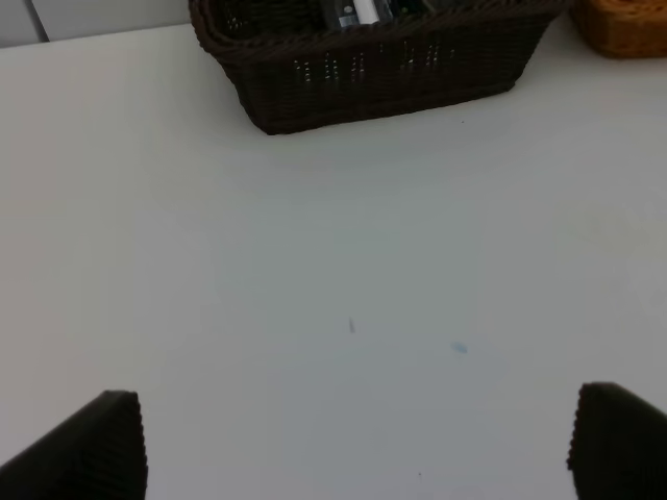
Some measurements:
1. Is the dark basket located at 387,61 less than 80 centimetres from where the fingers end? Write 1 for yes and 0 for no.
1
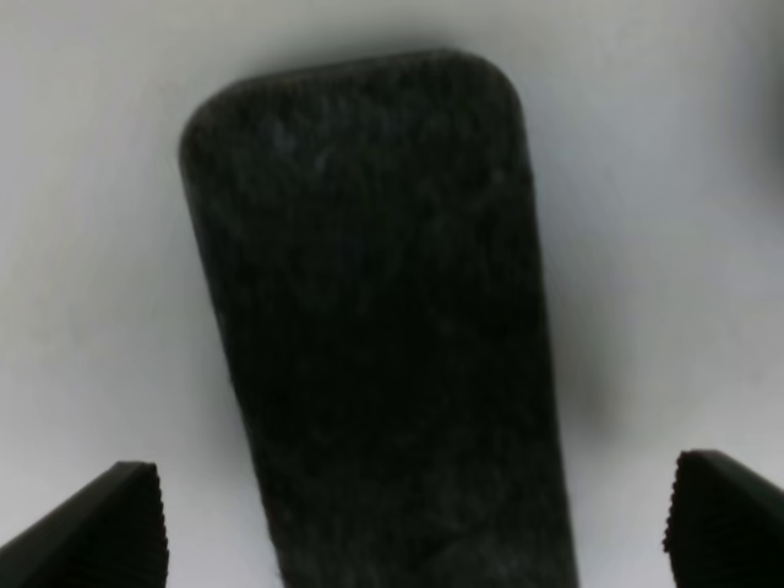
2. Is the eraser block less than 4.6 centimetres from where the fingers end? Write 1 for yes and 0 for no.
1
